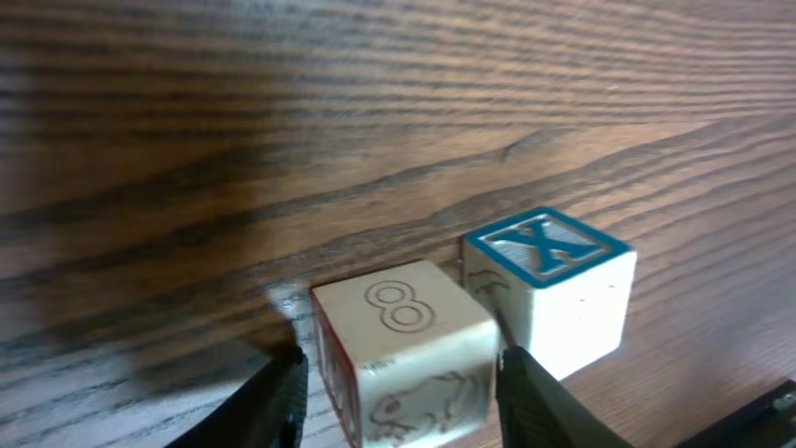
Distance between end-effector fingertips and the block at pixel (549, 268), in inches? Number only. 1.7
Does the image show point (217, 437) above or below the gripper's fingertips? below
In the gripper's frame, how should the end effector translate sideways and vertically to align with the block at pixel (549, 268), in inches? 1.4 right and 0.9 up
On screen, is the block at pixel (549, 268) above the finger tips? yes
